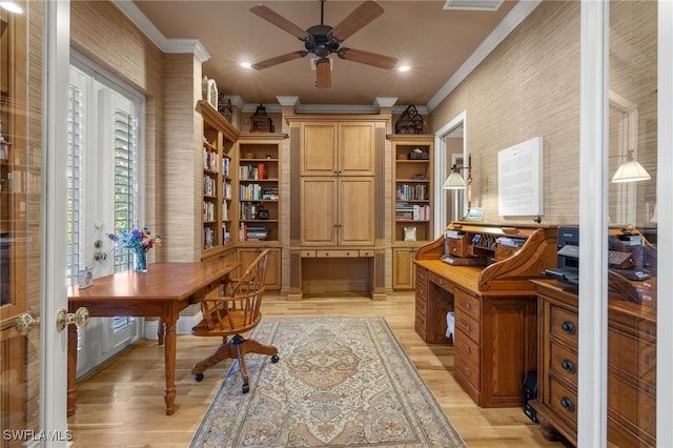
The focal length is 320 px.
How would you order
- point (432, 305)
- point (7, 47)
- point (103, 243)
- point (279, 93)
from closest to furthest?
point (7, 47), point (103, 243), point (432, 305), point (279, 93)

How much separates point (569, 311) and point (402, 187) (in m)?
3.66

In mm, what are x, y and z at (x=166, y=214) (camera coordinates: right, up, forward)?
(-1746, 103, 3307)

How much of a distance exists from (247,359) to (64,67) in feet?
8.20

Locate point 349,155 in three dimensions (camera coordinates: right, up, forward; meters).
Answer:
(0.19, 1.01, 4.71)

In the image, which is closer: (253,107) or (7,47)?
(7,47)

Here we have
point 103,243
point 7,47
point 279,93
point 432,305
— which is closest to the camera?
point 7,47

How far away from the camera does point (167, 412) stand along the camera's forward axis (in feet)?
6.62

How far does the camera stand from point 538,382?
187 centimetres

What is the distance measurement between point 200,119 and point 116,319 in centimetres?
213

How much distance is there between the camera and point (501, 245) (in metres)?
2.50

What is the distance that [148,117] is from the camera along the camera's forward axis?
314cm

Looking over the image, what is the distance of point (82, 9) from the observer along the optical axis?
222 cm

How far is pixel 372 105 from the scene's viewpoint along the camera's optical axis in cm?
513

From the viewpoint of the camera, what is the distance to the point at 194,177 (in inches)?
131

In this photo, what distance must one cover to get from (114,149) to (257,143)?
94.6 inches

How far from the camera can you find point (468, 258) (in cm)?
312

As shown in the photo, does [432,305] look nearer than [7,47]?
No

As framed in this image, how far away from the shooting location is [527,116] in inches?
105

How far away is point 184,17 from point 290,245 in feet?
9.58

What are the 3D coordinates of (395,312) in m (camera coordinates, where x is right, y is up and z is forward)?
(0.76, -1.14, 4.13)

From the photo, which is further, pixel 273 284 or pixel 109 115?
pixel 273 284

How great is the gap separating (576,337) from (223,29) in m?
3.61
